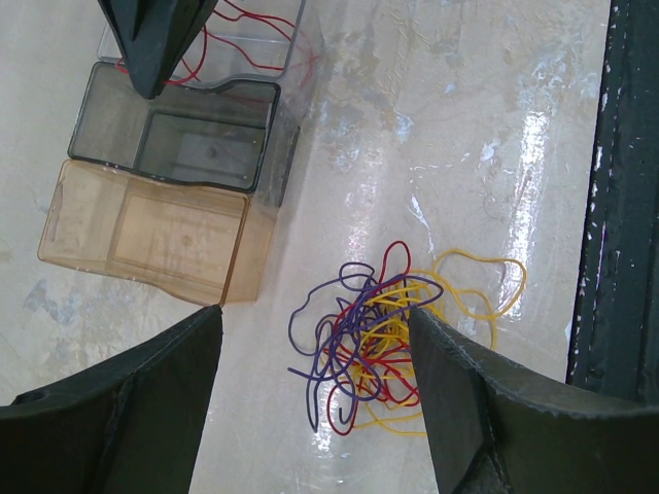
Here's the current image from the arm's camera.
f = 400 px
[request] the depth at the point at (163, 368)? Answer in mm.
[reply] approximately 96 mm
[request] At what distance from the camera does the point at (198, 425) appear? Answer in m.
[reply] approximately 0.122 m
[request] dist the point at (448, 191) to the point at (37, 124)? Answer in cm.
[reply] approximately 40.5 cm
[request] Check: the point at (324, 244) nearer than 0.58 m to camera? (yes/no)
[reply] yes
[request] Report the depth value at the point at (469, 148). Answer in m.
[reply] approximately 0.309 m
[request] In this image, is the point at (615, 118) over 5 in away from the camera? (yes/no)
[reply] yes
